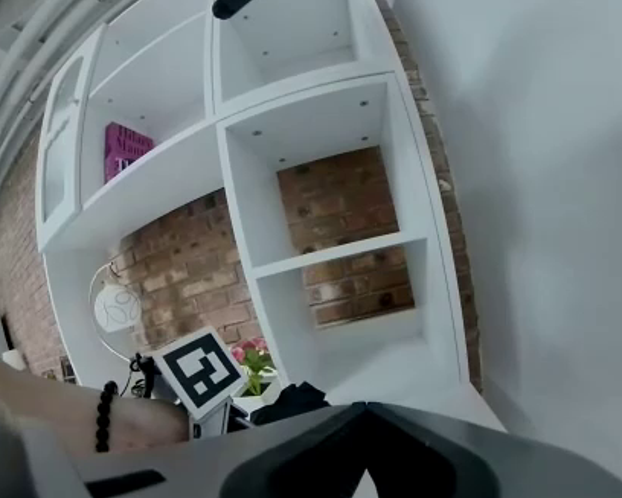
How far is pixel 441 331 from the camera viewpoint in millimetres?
311

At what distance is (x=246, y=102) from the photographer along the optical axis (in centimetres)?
35.5

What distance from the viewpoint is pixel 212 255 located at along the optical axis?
2.418 feet

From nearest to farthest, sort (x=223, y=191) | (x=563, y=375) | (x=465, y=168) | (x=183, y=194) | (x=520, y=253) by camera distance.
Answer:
(x=563, y=375) < (x=520, y=253) < (x=465, y=168) < (x=183, y=194) < (x=223, y=191)

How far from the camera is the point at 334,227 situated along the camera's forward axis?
2.126ft

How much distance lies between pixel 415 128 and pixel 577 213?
25.6cm

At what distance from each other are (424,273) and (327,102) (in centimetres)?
32.0

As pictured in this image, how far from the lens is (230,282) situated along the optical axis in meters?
0.722

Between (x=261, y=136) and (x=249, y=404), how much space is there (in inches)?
18.35

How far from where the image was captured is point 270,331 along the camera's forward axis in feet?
1.133

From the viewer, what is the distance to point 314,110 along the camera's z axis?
0.370m

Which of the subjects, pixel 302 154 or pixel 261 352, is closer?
pixel 261 352

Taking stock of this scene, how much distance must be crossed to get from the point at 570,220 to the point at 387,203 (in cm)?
44.3

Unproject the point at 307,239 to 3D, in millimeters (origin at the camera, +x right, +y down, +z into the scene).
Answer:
(-11, -26, 666)

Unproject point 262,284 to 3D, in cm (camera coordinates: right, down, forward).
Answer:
(-7.7, 5.4, 36.9)

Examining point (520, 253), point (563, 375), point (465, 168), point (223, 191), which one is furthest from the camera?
point (223, 191)

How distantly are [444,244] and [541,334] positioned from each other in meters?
0.281

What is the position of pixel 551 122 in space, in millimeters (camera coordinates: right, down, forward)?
(316, -203, 203)

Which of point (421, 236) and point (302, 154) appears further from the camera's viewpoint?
point (302, 154)

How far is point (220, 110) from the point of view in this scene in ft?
1.204

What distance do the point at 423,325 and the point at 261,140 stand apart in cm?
50.8

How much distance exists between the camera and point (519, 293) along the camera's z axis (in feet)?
1.103

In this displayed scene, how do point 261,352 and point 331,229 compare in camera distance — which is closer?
point 261,352
